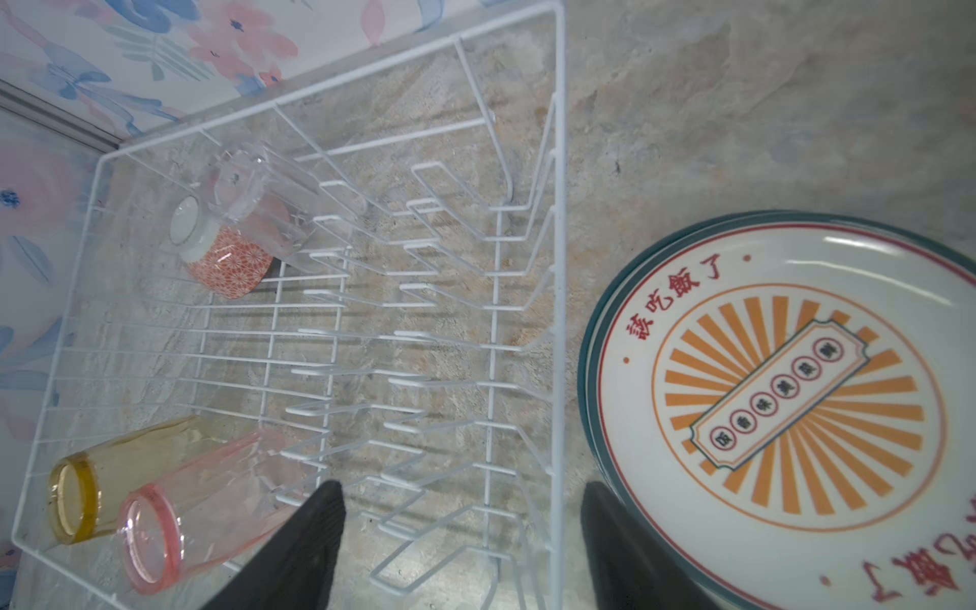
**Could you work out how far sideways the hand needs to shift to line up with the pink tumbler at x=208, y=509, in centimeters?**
Close to 17.1 cm left.

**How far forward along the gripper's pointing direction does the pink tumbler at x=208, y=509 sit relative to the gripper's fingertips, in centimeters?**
Around 9.0 cm to go.

